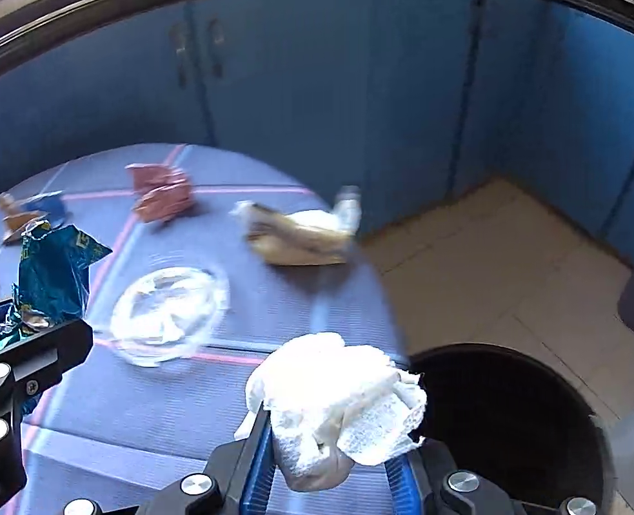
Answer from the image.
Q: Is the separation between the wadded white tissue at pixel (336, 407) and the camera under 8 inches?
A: Yes.
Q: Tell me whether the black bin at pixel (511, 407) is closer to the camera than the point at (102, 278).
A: No.
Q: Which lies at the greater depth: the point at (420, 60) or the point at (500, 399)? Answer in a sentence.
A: The point at (420, 60) is more distant.
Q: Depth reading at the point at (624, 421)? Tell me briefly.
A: Around 26.5 inches.
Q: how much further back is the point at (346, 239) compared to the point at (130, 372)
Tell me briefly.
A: 1.9 inches behind.
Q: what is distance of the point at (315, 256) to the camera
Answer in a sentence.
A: It's about 10.2 inches away.
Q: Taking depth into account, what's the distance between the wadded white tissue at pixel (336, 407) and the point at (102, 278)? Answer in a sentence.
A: I'd say 9.6 inches.
